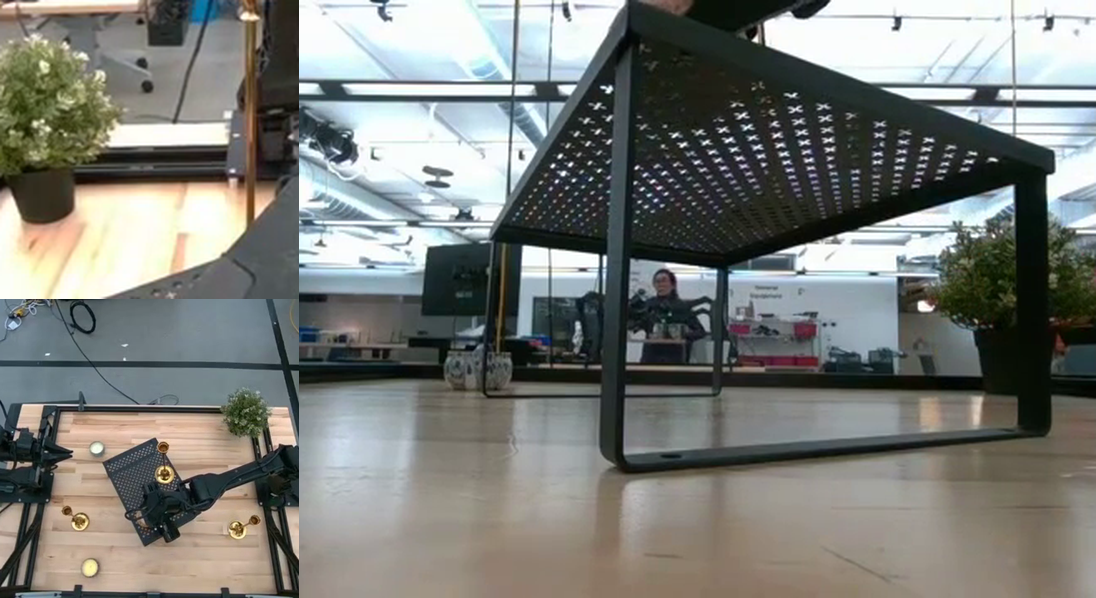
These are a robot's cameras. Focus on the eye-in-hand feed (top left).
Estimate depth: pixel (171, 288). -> approx. 0.454 m
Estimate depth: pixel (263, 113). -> approx. 0.779 m
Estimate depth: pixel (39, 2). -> approx. 2.300 m
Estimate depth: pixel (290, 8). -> approx. 0.690 m
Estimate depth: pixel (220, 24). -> approx. 4.350 m
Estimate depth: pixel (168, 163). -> approx. 0.886 m
